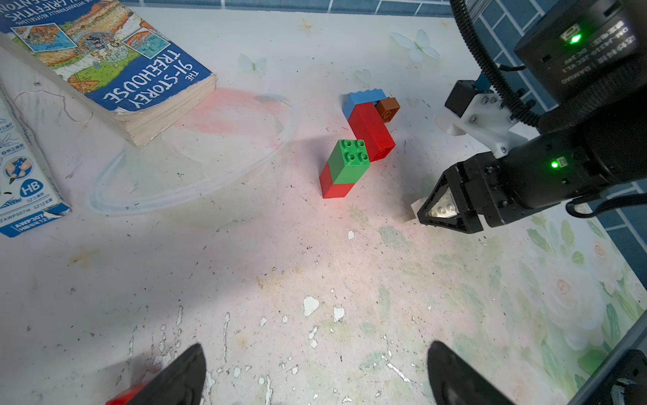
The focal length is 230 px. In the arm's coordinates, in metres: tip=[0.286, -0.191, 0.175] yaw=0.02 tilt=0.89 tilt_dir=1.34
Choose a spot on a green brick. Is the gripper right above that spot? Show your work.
Green brick: at (349, 162)
Going straight down, the gripper lands at: (272, 326)
Error right in the picture ≈ 0.063 m
Error up in the picture ≈ 0.152 m
Picture right, in the arm's axes = (cos(yaw), sin(yaw)) = (cos(0.02), sin(0.02)) = (1.000, 0.020)
Picture up, in the arm's axes = (-sin(yaw), cos(yaw)) = (-0.020, 1.000)
Move = error right * picture right + error up * picture up = 0.063 * (1.000, 0.020) + 0.152 * (-0.020, 1.000) = (0.060, 0.153) m
Goal = tip + move = (0.286, -0.191) + (0.060, 0.153) = (0.346, -0.038) m
Length of the move = sqrt(0.060^2 + 0.153^2) = 0.164 m
Lined up (within 0.02 m)? 0.164 >= 0.02, so no
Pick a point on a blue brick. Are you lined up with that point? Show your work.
Blue brick: at (371, 96)
Going straight down, the gripper lands at: (272, 326)
Error right in the picture ≈ 0.130 m
Error up in the picture ≈ 0.305 m
Picture right, in the arm's axes = (cos(yaw), sin(yaw)) = (cos(0.02), sin(0.02)) = (1.000, 0.020)
Picture up, in the arm's axes = (-sin(yaw), cos(yaw)) = (-0.020, 1.000)
Move = error right * picture right + error up * picture up = 0.130 * (1.000, 0.020) + 0.305 * (-0.020, 1.000) = (0.124, 0.308) m
Goal = tip + move = (0.286, -0.191) + (0.124, 0.308) = (0.410, 0.117) m
Length of the move = sqrt(0.124^2 + 0.308^2) = 0.332 m
Lined up (within 0.02 m)? 0.332 >= 0.02, so no
